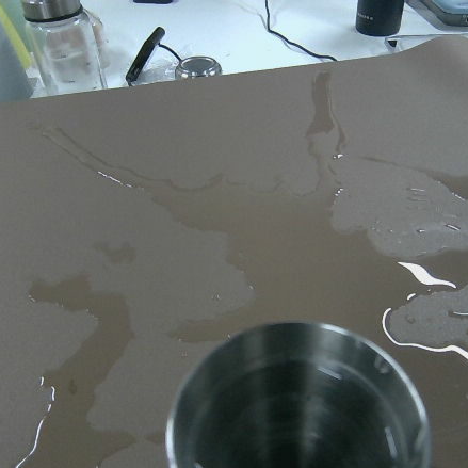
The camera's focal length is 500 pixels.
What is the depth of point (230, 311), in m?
0.259
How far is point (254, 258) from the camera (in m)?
0.286
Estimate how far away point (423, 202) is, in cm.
31.8
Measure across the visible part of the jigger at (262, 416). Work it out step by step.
Real size ~ 4.8 cm
Endpoints: (168, 416), (426, 416)
Apparent size = 426 - 168 = 258 px
